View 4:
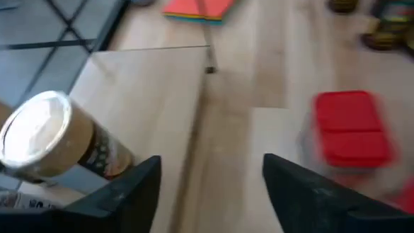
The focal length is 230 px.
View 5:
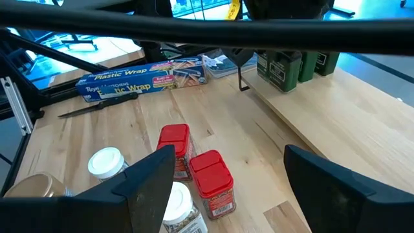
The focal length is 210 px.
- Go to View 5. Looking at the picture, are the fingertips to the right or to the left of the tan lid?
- right
